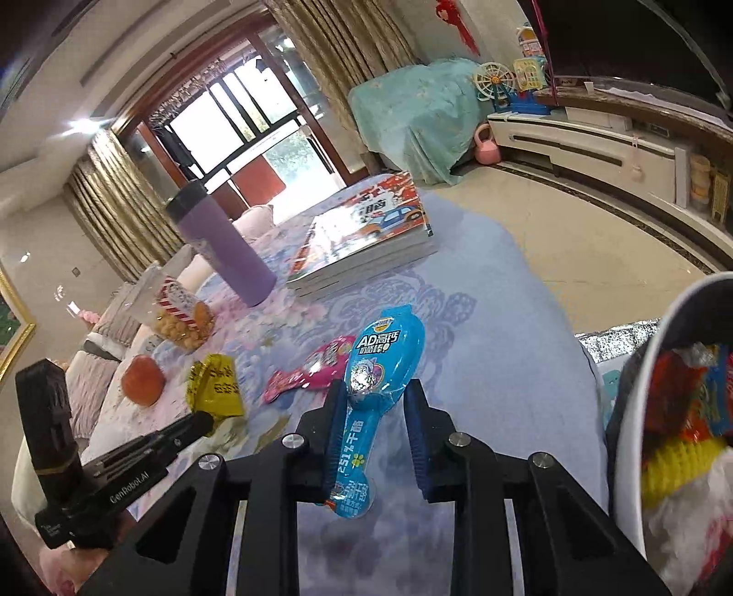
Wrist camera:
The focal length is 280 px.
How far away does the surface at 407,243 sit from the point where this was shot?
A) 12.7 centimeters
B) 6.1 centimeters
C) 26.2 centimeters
C
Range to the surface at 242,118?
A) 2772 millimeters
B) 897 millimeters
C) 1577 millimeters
A
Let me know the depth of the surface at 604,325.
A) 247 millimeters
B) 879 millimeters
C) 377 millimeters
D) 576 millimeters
D
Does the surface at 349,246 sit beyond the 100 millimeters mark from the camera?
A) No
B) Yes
B
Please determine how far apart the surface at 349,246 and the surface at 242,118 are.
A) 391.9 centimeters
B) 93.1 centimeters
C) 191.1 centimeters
A
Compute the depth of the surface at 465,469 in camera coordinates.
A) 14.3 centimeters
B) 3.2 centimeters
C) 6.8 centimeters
C
